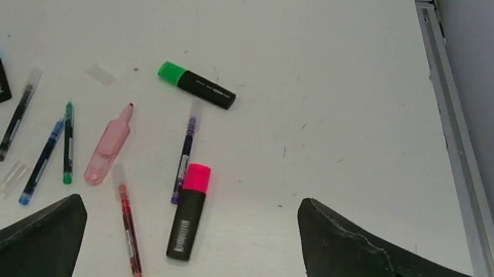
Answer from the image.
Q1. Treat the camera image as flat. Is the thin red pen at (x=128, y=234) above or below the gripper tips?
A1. below

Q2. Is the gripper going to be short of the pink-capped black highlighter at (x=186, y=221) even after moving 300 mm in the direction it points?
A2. no

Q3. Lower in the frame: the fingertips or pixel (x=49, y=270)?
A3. pixel (x=49, y=270)

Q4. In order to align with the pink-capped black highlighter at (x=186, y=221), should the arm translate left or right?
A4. left

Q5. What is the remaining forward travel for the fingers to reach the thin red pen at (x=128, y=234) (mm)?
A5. 122

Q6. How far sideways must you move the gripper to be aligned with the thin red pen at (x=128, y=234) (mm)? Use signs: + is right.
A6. -76

